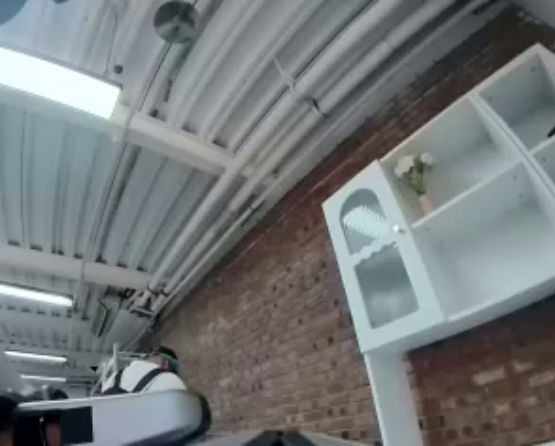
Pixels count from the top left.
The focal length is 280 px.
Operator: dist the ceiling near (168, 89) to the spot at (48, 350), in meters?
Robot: 4.923 meters.
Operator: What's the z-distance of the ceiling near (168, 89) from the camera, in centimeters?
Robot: 179.2 centimeters.
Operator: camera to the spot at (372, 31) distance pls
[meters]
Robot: 1.400 meters.
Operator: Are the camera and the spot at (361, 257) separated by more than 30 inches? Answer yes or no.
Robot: Yes.
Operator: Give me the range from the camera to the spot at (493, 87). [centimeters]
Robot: 82.5 centimeters.
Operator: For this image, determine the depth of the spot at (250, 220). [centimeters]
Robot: 233.6 centimeters.
